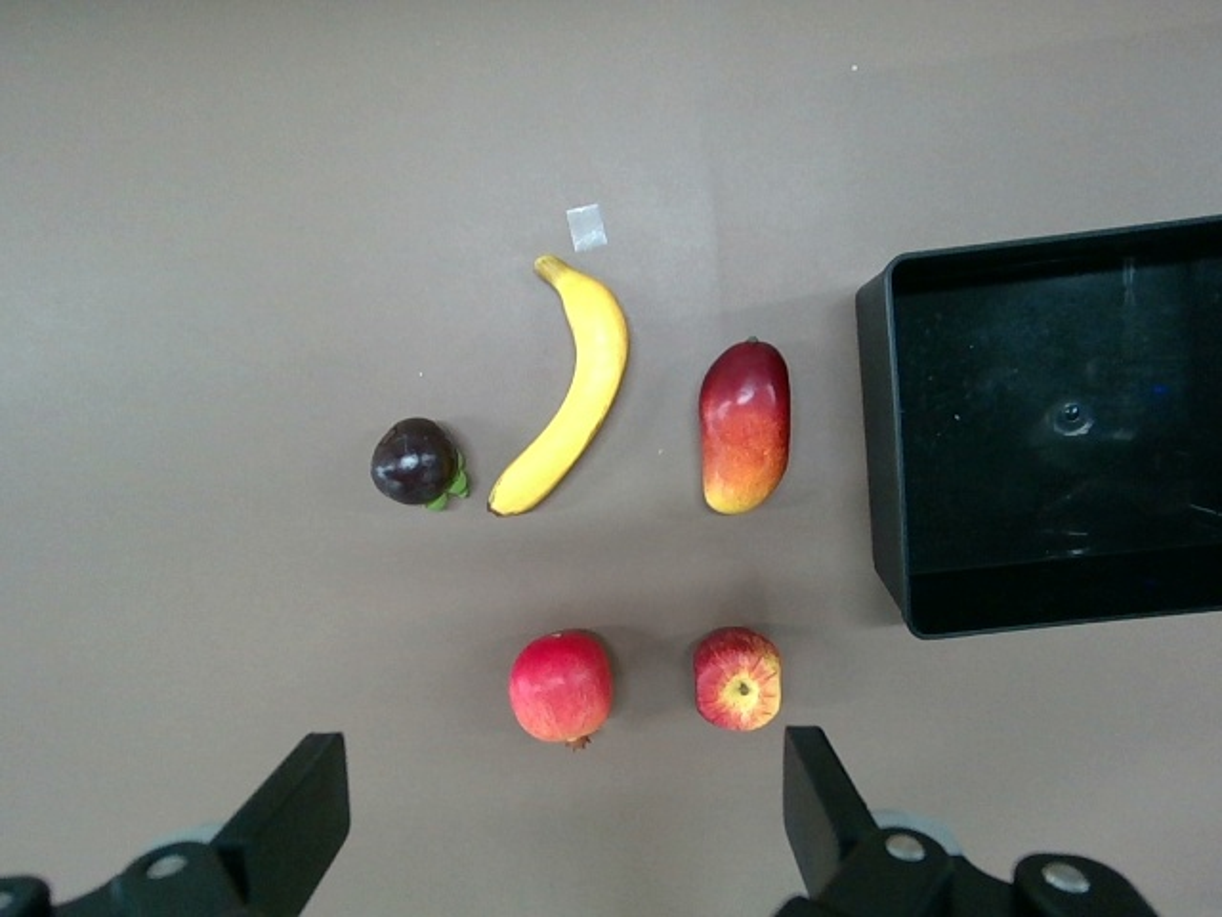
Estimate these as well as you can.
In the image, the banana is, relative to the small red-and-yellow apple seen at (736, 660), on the left.
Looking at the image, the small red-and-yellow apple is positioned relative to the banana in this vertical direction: down.
